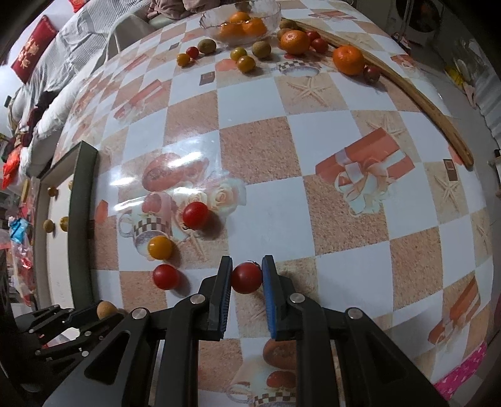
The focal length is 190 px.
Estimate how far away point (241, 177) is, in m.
0.160
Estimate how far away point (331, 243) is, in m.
0.135
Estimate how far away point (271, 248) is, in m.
0.144
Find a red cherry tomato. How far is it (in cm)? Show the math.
Position in the image: (246, 277)
Endpoints: (246, 261), (246, 294)
Size in pixels = 294 - 261 = 33 px
Physical size: about 2.1 cm
Depth = focal length * physical size / size in pixels = 190 * 2.1 / 33 = 12.1 cm
